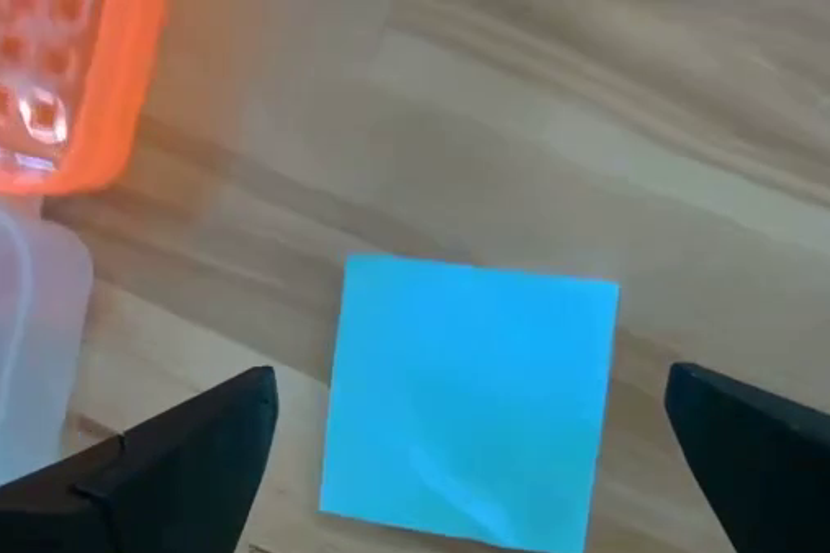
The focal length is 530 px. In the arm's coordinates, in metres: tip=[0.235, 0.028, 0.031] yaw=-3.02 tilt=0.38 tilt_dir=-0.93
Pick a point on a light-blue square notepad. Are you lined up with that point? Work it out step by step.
Light-blue square notepad: pixel (469, 401)
Spot straight below the gripper: (495, 357)
Offset right in the picture ≈ -0.008 m
Offset up in the picture ≈ -0.012 m
Picture right, in the arm's axes = (cos(yaw), sin(yaw)) = (cos(-3.02), sin(-3.02)) = (-0.993, -0.121)
Picture up, in the arm's axes = (-sin(yaw), cos(yaw)) = (0.121, -0.993)
Move = offset right × picture right + offset up × picture up = -0.008 × (-0.993, -0.121) + (-0.012) × (0.121, -0.993) = (0.006, 0.013) m
Goal = tip + move = (0.235, 0.028) + (0.006, 0.013) = (0.241, 0.041) m
Length of the move = √(0.006² + 0.013²) = 0.014 m
Lined up (within 0.02 m)? 0.014 < 0.02, so yes
